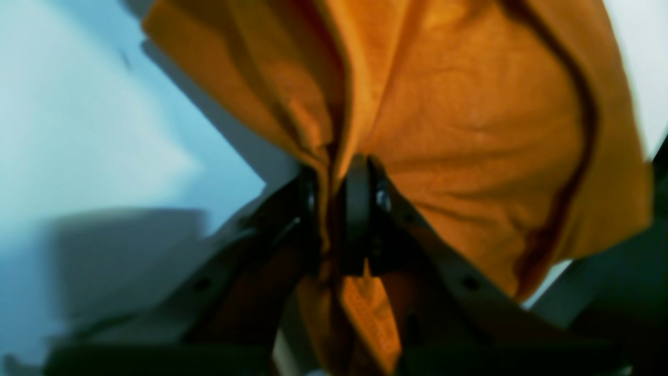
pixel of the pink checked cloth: Not visible.
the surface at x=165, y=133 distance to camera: 9.4 cm.
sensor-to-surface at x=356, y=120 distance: 10.3 cm.
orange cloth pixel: x=469, y=130
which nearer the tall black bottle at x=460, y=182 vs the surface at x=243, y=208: Not found.
